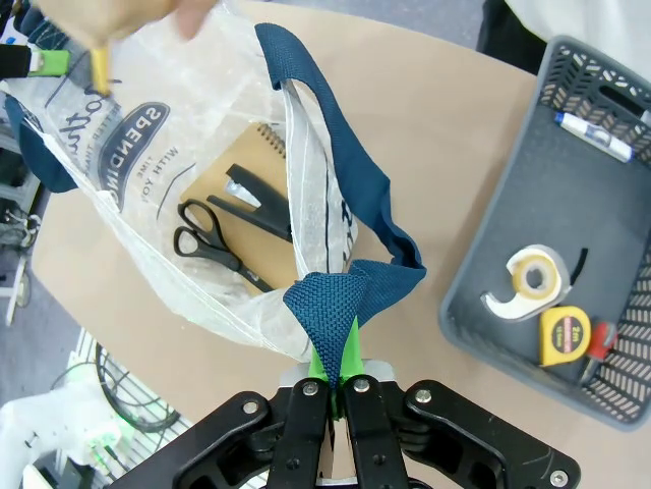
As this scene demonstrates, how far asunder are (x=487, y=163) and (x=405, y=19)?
4.324 ft

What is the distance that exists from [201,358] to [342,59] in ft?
1.46

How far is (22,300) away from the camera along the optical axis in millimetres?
1922

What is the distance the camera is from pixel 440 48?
1.383 feet

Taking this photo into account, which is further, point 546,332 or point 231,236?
point 231,236

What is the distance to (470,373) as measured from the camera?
1.217 ft

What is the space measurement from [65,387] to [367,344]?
26.24 inches

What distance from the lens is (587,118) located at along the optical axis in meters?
0.35

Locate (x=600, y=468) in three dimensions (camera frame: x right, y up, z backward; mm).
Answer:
(339, -267, -304)

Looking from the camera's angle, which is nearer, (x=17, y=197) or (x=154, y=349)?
(x=154, y=349)

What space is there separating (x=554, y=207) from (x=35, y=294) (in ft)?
9.04

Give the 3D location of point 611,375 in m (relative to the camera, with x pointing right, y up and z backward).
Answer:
(0.315, -0.135, -0.302)

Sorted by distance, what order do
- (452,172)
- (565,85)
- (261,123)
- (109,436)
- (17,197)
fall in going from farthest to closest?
(17,197)
(109,436)
(261,123)
(452,172)
(565,85)

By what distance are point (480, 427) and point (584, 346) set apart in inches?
13.73

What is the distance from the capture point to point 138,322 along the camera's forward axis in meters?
0.49

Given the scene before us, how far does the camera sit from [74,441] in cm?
53.3

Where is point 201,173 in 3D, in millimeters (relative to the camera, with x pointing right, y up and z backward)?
(-162, 102, -454)

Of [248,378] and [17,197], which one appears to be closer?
[248,378]

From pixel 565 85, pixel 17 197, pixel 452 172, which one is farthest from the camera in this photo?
pixel 17 197

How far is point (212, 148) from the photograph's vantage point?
44.1 centimetres

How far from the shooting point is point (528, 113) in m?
0.28

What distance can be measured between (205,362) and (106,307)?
0.21 m

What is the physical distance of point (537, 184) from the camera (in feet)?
1.23
